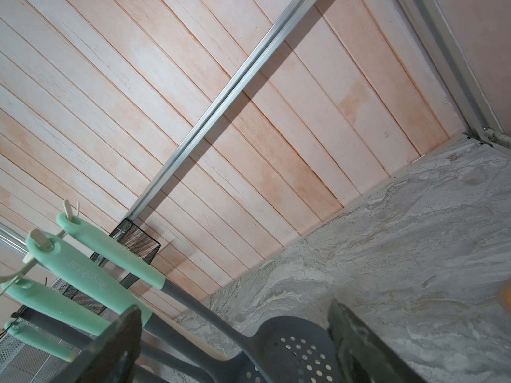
**Question:** How far is the teal handle at (86,233) displaced sideways from the gripper fingers in centimetres? Positive means right.
**Answer:** -13.3

**Question:** Estimate the distance between the camera and the teal handle at (86,233). Measure in centimetres.
**Answer:** 19.0

